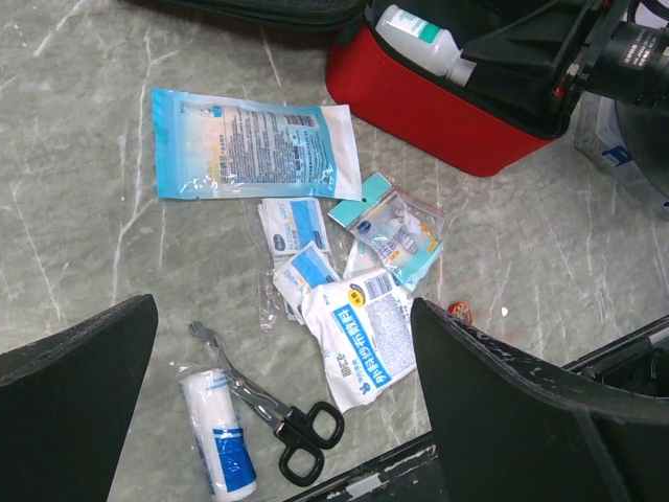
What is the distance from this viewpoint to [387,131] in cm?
45.0

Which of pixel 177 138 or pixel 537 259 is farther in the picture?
pixel 537 259

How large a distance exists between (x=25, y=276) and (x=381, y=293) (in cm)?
26.2

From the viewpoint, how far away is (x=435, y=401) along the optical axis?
125 mm

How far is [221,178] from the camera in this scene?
352 mm

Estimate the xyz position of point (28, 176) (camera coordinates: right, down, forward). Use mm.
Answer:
(-213, -52, 297)

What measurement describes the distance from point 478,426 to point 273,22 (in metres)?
0.336

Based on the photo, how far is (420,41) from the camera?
434 millimetres

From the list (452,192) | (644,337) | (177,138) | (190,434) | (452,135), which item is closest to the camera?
(190,434)

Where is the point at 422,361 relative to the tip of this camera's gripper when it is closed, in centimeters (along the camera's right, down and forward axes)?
(4.4, 1.5, -1.0)

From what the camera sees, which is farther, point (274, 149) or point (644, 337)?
point (644, 337)

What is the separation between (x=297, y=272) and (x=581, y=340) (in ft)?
1.114

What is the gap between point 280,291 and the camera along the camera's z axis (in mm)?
351

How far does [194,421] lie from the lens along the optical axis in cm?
29.0

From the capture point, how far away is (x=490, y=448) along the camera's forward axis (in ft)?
0.293

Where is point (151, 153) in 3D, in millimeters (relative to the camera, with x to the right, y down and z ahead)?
(-143, -76, 341)

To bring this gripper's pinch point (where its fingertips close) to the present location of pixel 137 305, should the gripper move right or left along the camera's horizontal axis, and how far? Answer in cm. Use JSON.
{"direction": "left", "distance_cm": 4.1}

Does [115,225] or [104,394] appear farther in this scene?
[115,225]

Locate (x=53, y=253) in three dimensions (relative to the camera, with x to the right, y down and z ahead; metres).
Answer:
(-0.192, 0.002, 0.292)

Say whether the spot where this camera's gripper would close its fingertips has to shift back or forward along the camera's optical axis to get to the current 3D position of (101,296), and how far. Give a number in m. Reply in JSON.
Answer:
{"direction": "forward", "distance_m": 0.151}

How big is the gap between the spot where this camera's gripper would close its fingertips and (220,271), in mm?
207

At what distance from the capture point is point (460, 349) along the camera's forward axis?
10.6 cm

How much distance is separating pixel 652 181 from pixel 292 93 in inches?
17.66

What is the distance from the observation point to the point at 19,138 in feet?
0.983

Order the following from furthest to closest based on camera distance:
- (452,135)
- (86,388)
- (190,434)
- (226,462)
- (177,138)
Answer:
(452,135)
(177,138)
(190,434)
(226,462)
(86,388)

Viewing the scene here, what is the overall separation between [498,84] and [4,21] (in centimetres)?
39.9

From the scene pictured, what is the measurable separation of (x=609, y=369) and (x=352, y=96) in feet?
1.308
